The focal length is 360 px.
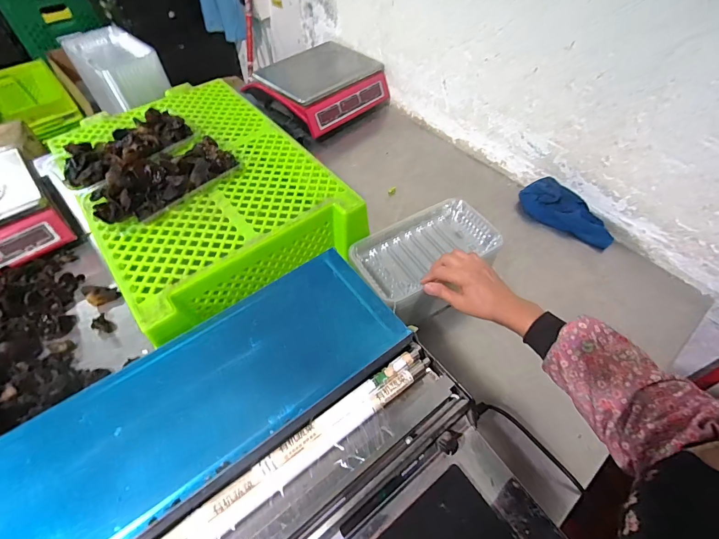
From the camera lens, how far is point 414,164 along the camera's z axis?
0.89m

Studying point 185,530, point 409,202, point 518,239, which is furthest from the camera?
point 409,202

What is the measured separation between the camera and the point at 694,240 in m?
0.65

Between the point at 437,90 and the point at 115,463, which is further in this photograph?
the point at 437,90

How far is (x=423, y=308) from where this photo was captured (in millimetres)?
628

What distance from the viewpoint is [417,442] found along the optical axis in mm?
365

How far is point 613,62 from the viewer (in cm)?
59.2

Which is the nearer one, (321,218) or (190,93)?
(321,218)

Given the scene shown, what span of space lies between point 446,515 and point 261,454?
0.20 metres

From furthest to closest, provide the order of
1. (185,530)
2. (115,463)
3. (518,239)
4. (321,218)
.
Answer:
(518,239) → (321,218) → (115,463) → (185,530)

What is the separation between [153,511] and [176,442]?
0.06m

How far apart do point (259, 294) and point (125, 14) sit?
58.63 inches

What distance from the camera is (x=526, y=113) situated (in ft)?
2.48

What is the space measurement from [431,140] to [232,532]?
92.2 cm

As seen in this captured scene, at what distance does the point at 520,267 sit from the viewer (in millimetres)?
684

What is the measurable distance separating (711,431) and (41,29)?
264.9cm

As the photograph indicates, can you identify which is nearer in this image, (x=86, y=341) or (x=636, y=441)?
(x=636, y=441)

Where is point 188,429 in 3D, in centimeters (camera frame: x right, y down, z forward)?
(-18.2, 17.1, 37.9)

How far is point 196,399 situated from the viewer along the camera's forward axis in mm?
400

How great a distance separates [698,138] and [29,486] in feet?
3.27

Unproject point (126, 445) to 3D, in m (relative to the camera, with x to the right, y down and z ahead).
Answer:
(-0.243, 0.183, 0.370)

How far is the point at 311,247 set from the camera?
1.983 feet

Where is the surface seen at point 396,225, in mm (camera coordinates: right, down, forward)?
(66, -77, 627)
